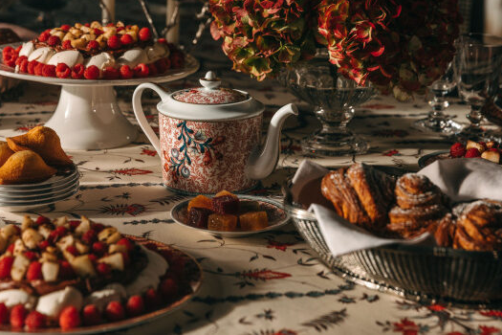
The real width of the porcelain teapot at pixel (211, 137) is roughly 0.20 meters.
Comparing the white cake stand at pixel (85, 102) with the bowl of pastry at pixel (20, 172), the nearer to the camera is the bowl of pastry.
